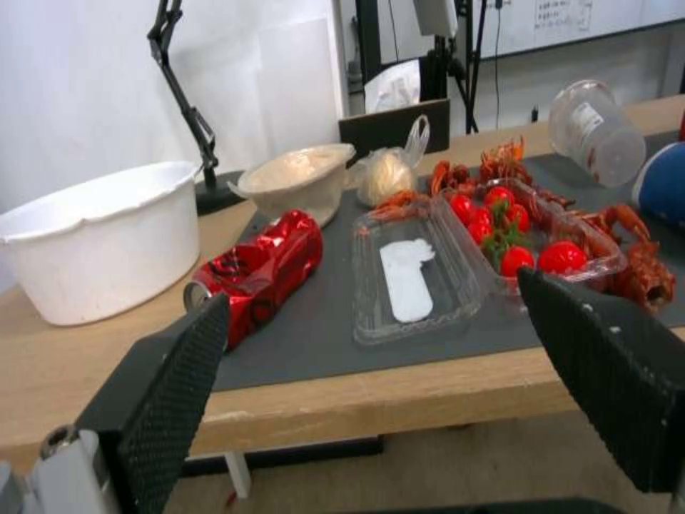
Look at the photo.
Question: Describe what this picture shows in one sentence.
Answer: A robot gripper faces a wooden table with a dark mat holding a crushed red can, plastic containers, tomatoes, crayfish-like items and a white tub.

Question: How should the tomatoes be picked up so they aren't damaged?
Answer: Gently, with a light grip.

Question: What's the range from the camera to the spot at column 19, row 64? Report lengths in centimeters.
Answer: Approx. 78.1 cm

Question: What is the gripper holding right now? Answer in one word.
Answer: Nothing

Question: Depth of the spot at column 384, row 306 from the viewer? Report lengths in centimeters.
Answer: Approx. 31.3 cm

